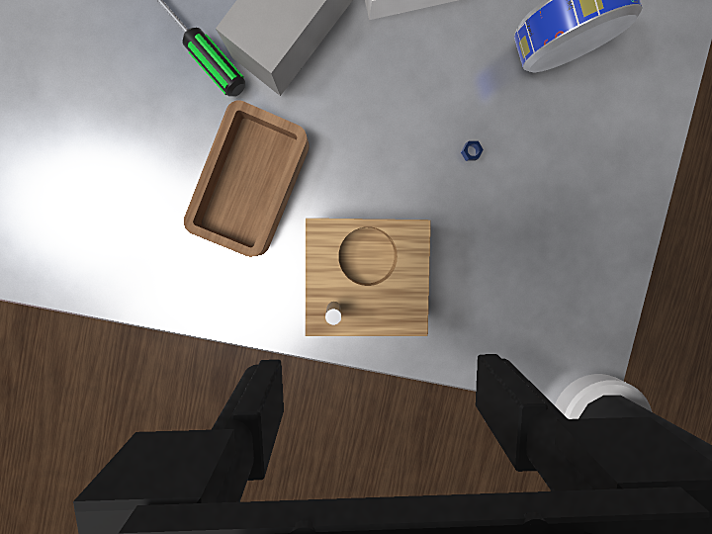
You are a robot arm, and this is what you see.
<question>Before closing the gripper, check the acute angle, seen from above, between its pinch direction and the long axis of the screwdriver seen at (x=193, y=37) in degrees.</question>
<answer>50</answer>
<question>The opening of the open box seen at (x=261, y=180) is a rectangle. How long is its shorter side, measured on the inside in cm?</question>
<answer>5.4</answer>
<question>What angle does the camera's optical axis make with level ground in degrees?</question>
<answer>85</answer>
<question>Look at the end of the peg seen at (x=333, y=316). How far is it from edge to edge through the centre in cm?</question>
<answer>1.1</answer>
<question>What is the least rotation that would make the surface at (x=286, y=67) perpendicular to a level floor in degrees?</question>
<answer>0</answer>
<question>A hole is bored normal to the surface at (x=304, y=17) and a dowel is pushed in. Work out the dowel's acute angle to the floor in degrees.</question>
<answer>89</answer>
